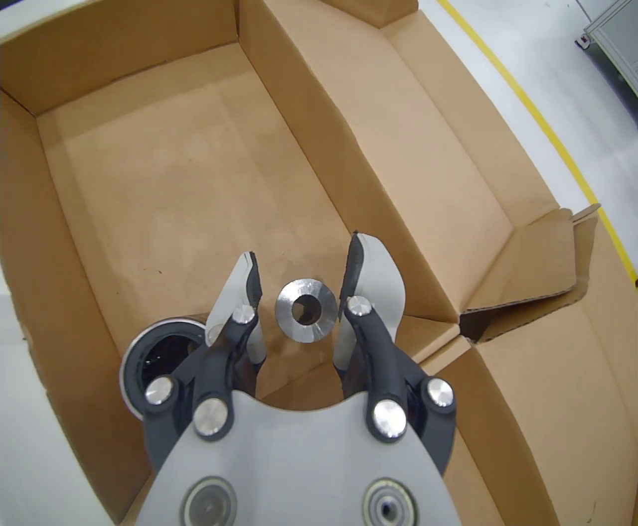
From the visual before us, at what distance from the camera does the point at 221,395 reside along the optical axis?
0.200 ft

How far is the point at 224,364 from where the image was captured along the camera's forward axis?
7.1cm

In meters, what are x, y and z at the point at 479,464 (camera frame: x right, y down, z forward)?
(0.145, 0.177, 0.181)

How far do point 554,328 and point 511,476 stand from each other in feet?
0.395

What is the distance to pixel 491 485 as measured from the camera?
0.584 ft

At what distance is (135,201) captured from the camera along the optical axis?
0.190 meters

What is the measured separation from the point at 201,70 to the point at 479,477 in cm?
44.6

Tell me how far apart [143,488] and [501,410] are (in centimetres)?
21.8

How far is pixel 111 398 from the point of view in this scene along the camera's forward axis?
0.140 m

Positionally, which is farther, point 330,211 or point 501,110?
point 501,110

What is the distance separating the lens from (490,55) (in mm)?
1196

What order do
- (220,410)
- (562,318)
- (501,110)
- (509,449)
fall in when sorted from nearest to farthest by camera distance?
(220,410), (509,449), (562,318), (501,110)

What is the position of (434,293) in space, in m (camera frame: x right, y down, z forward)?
(0.080, 0.025, 0.148)

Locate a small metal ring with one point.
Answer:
(305,310)

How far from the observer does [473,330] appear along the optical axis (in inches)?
5.39

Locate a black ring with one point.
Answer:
[150,355]

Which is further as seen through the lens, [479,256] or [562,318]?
[562,318]

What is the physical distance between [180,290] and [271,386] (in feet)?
0.328

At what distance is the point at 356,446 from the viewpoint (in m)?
0.052
